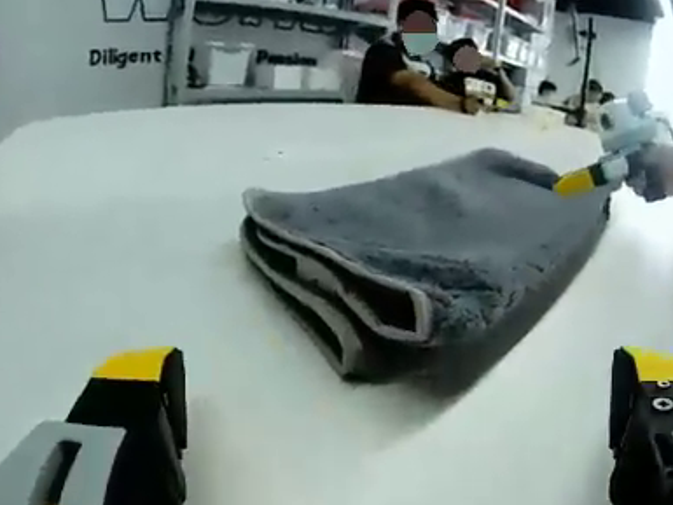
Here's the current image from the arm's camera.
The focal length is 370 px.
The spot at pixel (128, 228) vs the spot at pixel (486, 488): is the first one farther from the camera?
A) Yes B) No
A)

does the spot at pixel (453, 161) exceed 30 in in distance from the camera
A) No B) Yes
A)

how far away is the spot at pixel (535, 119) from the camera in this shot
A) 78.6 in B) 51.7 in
B)

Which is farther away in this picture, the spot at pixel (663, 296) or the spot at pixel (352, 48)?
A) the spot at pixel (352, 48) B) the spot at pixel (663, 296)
A)

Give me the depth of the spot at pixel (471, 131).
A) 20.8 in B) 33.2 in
B)

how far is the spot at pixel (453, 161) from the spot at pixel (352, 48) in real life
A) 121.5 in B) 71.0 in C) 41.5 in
A)

